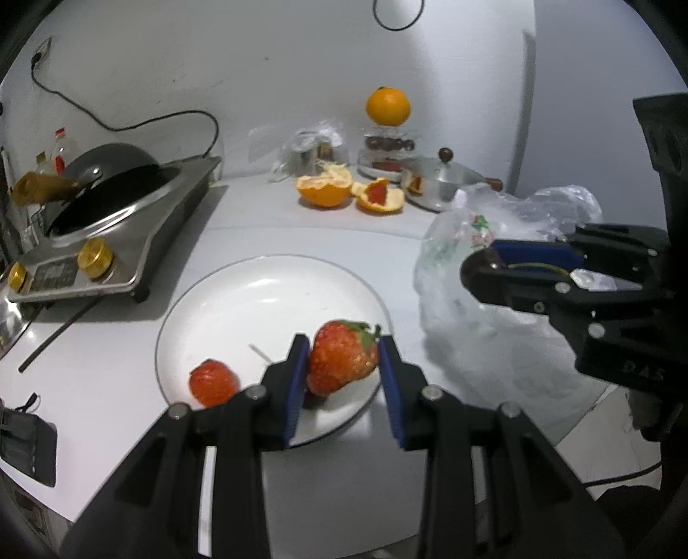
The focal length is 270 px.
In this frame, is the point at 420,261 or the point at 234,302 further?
the point at 420,261

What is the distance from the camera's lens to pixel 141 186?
0.297m

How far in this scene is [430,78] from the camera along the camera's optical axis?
54.5 cm

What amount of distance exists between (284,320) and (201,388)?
0.102 m

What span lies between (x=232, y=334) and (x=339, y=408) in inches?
4.45

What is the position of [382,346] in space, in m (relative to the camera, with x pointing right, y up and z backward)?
(0.017, -0.030, -0.110)

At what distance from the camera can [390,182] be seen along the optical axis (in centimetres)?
54.8

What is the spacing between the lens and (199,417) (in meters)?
0.066

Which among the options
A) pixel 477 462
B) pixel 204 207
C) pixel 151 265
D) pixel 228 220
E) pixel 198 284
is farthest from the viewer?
pixel 204 207

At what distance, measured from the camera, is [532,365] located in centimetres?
19.3

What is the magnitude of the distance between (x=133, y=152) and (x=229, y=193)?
0.773 ft

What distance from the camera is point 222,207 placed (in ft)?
1.469

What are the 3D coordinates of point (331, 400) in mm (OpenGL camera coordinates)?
(-7, -84, -167)

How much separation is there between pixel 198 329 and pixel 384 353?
17.8cm

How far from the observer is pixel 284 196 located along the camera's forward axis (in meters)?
0.480

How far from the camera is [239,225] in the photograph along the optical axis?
388mm

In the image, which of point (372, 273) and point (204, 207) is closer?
point (372, 273)

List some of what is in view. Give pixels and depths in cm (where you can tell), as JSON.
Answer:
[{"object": "wok", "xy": [108, 172]}, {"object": "steel pot lid", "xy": [439, 179], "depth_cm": 40.9}, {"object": "white tabletop", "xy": [301, 224], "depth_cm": 39.1}, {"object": "strawberry", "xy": [340, 357], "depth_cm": 10.8}, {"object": "white plate", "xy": [267, 293], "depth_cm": 25.0}, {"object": "whole orange", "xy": [388, 106], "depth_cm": 44.8}]
